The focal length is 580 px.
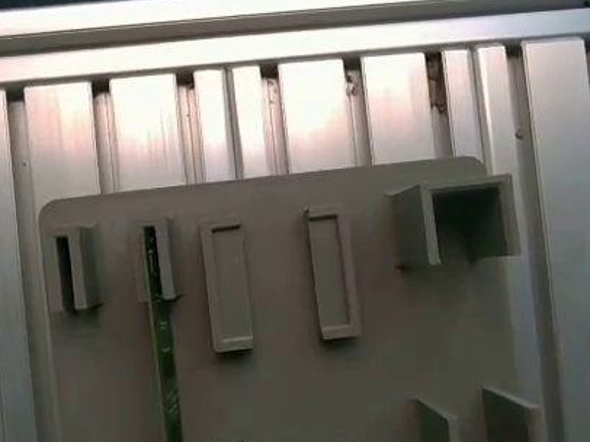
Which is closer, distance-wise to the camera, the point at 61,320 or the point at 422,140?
the point at 61,320

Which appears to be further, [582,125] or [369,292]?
[582,125]

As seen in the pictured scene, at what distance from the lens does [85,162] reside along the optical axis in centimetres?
26.2

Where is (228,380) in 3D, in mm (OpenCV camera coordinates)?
(-30, 72, 255)

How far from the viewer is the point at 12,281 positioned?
0.835 feet

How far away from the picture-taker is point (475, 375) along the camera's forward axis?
0.27m

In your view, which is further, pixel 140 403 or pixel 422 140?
pixel 422 140

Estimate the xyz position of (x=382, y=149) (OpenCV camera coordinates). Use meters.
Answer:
(0.041, -0.034, 0.278)

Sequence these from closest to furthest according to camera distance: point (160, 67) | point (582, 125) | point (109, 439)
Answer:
point (109, 439) → point (160, 67) → point (582, 125)

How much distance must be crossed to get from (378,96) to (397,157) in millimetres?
30

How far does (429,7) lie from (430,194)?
106mm

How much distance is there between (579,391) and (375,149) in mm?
151

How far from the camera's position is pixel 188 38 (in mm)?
279

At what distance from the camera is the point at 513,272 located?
11.07 inches

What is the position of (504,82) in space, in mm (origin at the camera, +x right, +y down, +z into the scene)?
(101, -67, 288)

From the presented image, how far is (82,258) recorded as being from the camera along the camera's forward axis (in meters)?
0.23

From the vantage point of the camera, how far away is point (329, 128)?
10.87 inches

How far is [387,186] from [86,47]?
0.16 meters

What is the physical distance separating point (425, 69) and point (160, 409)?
0.660ft

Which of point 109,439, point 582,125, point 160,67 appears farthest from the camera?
point 582,125

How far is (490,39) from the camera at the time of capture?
28.9 centimetres

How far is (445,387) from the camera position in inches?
10.46

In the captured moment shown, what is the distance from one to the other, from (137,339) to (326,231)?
0.318 ft
